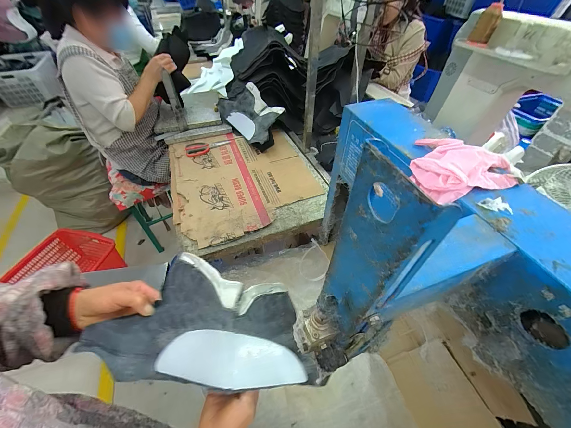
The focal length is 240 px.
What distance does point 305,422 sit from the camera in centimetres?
49.9

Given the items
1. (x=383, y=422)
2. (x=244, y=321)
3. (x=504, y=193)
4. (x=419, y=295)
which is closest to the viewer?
(x=419, y=295)

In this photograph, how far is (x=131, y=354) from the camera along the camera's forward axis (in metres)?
0.295

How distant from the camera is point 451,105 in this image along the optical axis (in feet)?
2.883

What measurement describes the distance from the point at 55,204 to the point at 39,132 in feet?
1.426

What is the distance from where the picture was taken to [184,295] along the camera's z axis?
0.377 metres

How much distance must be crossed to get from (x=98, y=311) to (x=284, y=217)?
507mm

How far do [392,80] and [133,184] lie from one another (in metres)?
1.569

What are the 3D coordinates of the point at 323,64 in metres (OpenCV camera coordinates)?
(0.165, -0.646, 1.042)

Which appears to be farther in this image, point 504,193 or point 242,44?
point 242,44

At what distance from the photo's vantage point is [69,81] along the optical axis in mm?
860

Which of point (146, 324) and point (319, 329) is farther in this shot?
point (146, 324)

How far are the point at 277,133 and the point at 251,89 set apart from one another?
0.222 m

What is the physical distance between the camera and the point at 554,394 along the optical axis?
0.842 ft

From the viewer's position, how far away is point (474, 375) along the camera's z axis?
427mm

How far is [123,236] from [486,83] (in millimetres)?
1959

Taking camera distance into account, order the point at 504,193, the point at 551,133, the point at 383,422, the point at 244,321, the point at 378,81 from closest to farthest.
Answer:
the point at 504,193 → the point at 244,321 → the point at 383,422 → the point at 378,81 → the point at 551,133

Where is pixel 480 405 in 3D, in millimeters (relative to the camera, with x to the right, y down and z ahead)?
(358, 353, 444)

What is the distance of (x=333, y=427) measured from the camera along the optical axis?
491 mm

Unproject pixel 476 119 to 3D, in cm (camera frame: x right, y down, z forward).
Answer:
(65.2, -32.0, 82.2)

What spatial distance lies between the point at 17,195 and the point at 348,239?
2600 mm

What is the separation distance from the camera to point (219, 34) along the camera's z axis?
1847 mm

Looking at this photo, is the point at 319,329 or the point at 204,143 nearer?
the point at 319,329
